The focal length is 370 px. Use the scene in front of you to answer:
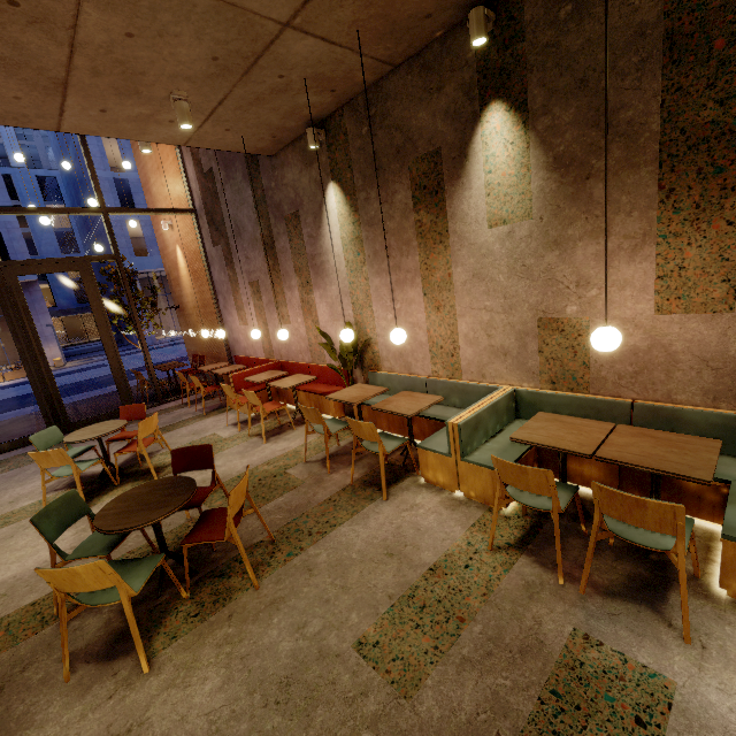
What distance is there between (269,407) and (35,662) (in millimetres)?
3847

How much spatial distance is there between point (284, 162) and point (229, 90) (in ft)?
6.89

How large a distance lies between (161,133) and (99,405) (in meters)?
8.11

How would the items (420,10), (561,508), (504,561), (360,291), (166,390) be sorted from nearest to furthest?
(561,508), (504,561), (420,10), (360,291), (166,390)

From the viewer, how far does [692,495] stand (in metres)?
2.93

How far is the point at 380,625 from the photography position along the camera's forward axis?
250 cm

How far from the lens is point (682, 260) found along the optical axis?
2973mm

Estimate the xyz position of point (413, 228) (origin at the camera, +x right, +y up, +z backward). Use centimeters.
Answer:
(59, 181, -477)

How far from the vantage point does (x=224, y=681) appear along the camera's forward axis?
229 centimetres

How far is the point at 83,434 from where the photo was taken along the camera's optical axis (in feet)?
16.9

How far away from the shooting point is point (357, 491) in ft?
13.5

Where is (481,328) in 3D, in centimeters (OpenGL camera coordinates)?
(137, 48, -445)

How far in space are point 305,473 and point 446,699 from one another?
3004mm

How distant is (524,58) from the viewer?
3383mm

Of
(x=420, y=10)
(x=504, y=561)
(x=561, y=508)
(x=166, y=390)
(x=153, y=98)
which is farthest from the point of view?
(x=166, y=390)

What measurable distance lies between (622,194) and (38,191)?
60.5 meters

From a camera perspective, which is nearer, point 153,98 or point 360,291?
point 153,98

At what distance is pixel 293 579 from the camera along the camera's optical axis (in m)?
3.02

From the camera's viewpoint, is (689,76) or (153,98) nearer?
(689,76)

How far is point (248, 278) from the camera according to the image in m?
8.38

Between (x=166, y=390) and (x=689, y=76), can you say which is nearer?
(x=689, y=76)

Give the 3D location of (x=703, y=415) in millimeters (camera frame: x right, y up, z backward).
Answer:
(2797, -398, -3070)

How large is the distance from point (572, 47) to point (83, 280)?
369 inches
